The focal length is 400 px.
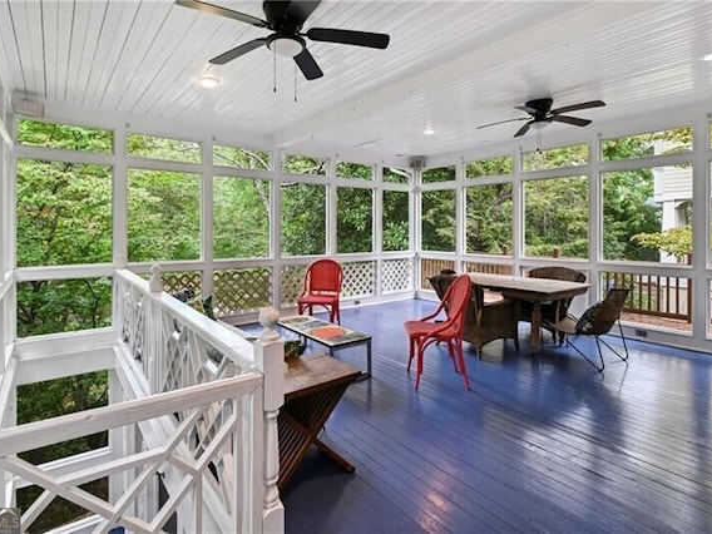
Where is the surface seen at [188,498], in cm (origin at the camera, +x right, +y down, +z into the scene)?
(-90, 124, 212)

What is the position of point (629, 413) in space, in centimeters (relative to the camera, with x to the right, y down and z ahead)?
(214, 114, 322)

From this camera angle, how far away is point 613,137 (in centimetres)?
555

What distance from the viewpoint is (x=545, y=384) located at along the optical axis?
3.79 metres

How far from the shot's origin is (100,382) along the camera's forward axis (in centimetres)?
596

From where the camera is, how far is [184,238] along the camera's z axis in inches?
248

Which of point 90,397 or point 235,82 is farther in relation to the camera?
point 90,397

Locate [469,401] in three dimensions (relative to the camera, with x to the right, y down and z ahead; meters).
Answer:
(0.94, 1.12, 3.38)

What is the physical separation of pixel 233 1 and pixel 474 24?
5.68ft

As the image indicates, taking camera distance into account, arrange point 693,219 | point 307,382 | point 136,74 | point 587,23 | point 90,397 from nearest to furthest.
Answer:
point 307,382
point 587,23
point 136,74
point 693,219
point 90,397

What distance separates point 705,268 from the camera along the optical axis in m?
4.90

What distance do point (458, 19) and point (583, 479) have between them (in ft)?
10.2

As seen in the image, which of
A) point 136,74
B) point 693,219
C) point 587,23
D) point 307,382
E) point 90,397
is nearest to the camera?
point 307,382

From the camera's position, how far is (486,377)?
3.94 m

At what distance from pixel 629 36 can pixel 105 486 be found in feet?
25.6

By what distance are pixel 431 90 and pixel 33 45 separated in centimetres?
345

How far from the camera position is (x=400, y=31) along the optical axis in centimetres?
309

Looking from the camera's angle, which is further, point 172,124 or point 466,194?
point 466,194

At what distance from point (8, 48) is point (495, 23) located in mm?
3907

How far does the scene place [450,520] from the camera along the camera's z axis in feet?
6.58

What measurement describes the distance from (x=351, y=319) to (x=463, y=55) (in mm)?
4204

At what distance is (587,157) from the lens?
5923 mm

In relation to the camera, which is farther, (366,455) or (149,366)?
(149,366)
